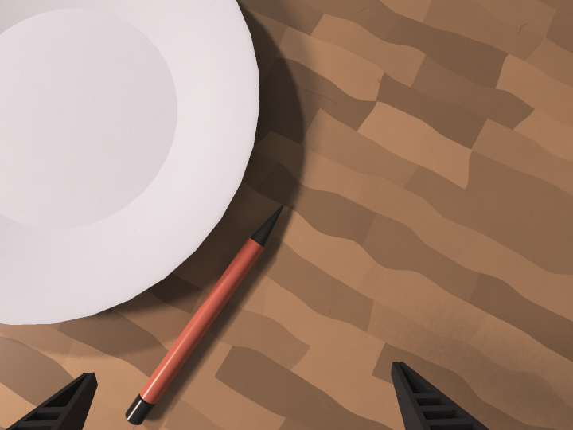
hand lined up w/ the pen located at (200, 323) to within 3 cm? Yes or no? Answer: No
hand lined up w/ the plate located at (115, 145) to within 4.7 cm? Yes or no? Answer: No
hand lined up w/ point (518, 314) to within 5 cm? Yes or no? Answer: No
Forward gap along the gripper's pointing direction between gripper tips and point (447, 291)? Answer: About 80 mm.
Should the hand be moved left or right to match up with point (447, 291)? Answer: Right, judging by the image.
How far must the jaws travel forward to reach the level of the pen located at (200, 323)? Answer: The pen located at (200, 323) is 72 mm ahead.
